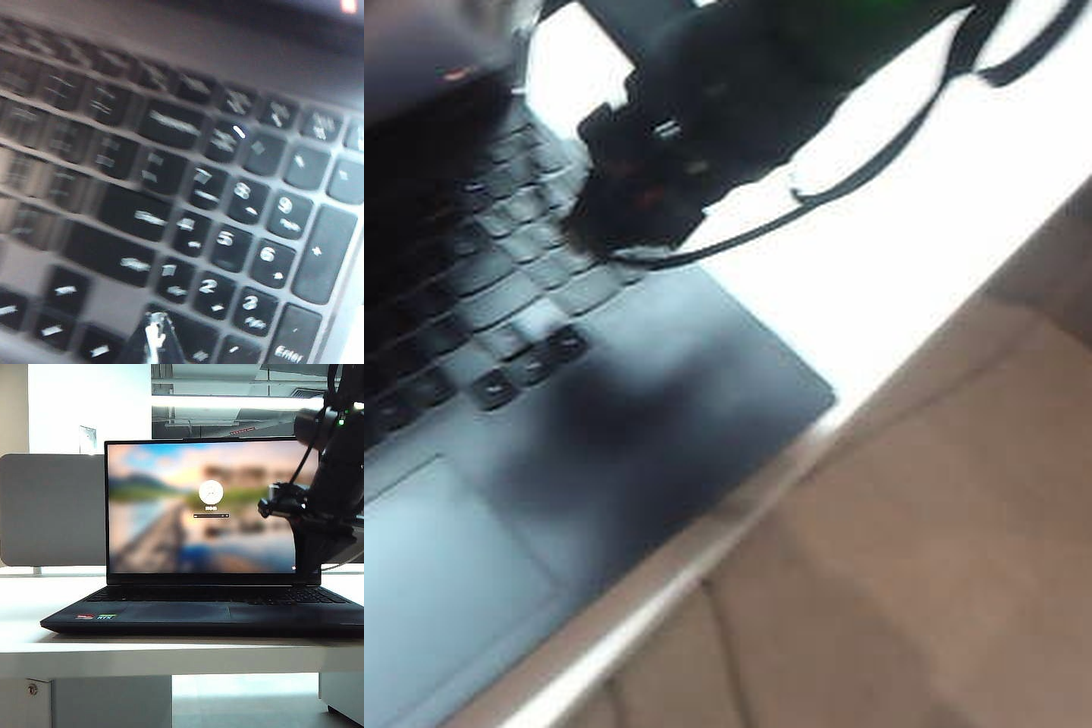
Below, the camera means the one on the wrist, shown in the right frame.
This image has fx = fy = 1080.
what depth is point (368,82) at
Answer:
47 cm
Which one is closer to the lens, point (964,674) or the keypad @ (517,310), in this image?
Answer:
The keypad @ (517,310)
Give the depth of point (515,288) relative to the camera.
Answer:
48 cm
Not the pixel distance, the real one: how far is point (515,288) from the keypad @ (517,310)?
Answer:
1 cm
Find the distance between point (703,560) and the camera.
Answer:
45 cm
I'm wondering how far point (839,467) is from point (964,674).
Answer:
29 cm
